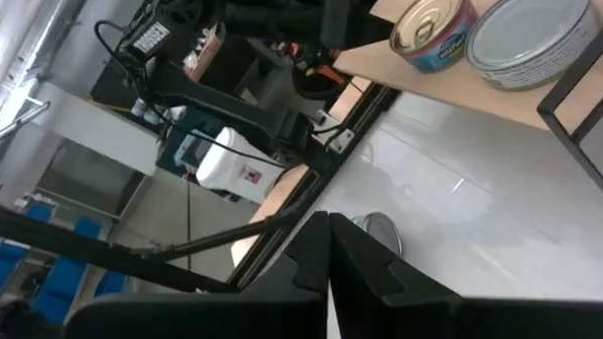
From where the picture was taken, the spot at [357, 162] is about 64 cm away.
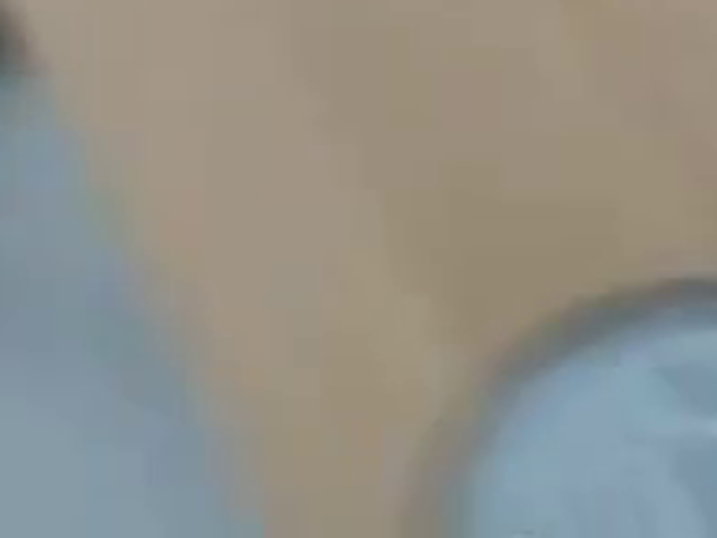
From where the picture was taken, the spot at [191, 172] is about 27 cm away.
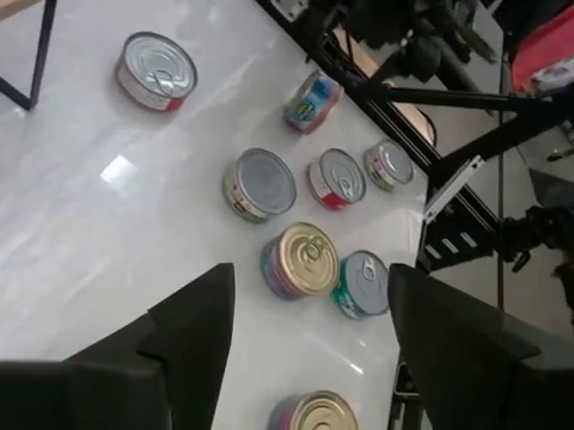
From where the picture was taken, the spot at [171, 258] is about 38 cm away.
